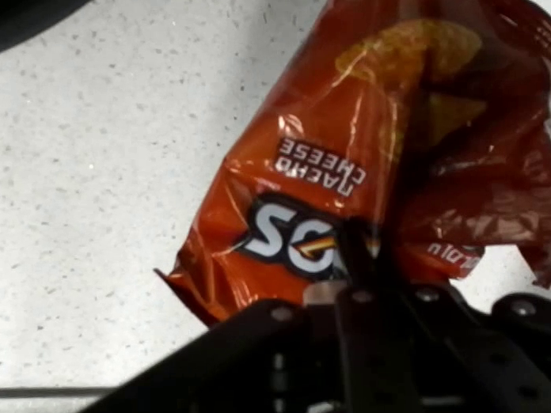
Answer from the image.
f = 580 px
- How distant is pixel [462, 145] from the bag @ [314, 128]? Give it in cm. Round it. Number only.
= 4
- What's the range from the camera to pixel [462, 145]? Give it in cm. Round it. Number only.
= 15
- the camera and the bag @ [314, 128] less than 40 centimeters apart?
= yep
- Who is nearer to the camera, pixel [387, 1] or pixel [180, 55]?
= pixel [387, 1]
- Give the depth of pixel [40, 274] relative to the camera. Give it in cm. Round it. Number only.
= 28
- Say which is nearer to the lens: pixel [545, 74] or pixel [70, 244].
= pixel [545, 74]
